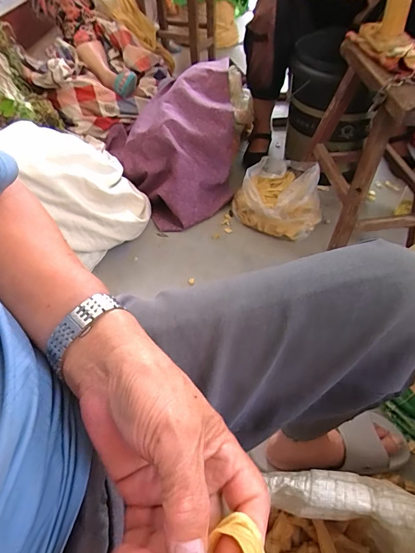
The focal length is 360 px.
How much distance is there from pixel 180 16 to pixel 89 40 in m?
0.787

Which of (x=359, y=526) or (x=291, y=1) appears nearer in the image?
(x=359, y=526)

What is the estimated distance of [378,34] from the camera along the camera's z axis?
2.769ft

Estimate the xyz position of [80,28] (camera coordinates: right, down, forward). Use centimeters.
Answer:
(-53.6, -104.1, 151.4)

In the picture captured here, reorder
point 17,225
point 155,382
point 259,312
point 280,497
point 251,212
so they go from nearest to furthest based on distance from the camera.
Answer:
point 155,382 < point 17,225 < point 259,312 < point 280,497 < point 251,212

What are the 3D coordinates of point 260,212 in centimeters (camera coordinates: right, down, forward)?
(15.6, -18.6, 104.8)

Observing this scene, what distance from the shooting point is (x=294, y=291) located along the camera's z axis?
0.316 m

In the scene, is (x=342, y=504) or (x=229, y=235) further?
(x=229, y=235)

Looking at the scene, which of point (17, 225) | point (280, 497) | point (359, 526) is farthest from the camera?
point (359, 526)

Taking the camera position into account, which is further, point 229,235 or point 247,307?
point 229,235

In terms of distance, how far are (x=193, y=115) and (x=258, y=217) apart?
1.252 feet

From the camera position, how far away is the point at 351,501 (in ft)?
1.078

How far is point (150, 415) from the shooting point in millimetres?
191

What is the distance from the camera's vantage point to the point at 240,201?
1082 mm

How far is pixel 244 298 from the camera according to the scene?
1.061 ft

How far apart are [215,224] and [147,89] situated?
0.793m

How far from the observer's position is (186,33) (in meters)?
1.837

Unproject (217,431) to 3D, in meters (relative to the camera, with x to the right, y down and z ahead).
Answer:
(0.006, 0.092, 0.215)

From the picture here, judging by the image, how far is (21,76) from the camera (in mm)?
1356

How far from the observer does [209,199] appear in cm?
115.6

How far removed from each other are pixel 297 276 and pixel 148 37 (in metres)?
1.757

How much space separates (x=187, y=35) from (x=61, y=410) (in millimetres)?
2070

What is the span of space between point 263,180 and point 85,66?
0.985 m
